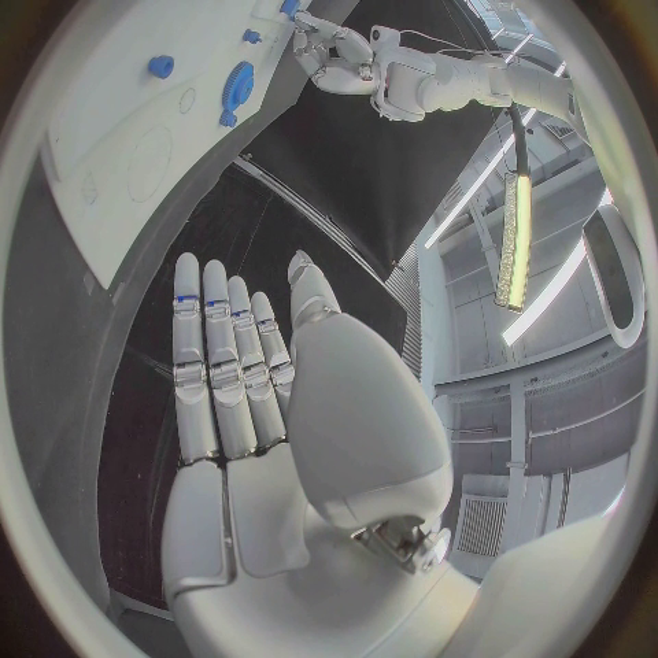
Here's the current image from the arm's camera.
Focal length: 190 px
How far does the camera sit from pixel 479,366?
213.7 cm
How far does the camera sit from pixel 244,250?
79.8 cm
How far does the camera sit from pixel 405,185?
106.9 cm
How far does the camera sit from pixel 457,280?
268.5 cm
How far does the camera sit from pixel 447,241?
301.8 cm
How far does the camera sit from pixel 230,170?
80.2 cm
